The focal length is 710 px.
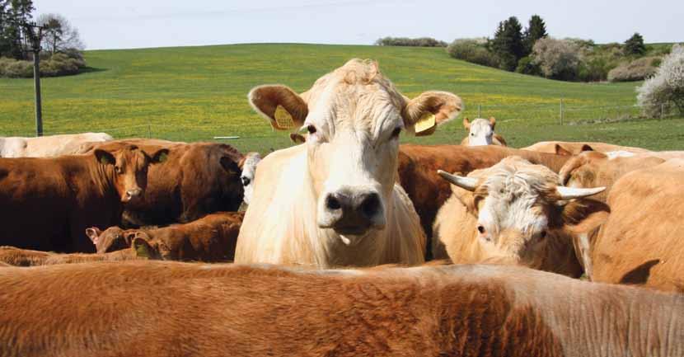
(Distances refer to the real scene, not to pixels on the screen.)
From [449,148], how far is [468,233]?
2.18m

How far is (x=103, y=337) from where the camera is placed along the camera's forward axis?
5.65 feet

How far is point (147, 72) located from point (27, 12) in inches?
797

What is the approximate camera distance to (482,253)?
14.4ft

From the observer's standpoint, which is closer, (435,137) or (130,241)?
(130,241)

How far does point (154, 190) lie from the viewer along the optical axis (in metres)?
11.9

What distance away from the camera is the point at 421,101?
4.39 meters

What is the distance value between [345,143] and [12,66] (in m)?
67.6

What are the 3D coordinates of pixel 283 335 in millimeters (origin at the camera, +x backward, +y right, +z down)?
(-1740, -144, 384)

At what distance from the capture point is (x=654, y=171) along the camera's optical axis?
15.6 ft

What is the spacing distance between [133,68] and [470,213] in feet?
238

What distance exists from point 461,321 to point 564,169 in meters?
4.17

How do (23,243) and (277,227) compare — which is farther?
(23,243)

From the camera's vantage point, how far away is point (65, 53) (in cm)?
7200

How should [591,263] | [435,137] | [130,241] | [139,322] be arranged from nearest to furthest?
[139,322] → [591,263] → [130,241] → [435,137]

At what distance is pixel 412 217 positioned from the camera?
203 inches

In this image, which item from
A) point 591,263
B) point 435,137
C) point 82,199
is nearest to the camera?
point 591,263

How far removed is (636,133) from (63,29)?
2373 inches

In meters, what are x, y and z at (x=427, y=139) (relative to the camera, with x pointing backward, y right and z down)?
(-28.56, 3.42, -1.55)

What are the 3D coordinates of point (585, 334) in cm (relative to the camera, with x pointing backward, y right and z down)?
(-186, 63, 41)

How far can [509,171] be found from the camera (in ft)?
15.1

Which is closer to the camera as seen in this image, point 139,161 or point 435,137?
point 139,161

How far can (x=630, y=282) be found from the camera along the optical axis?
3.96m
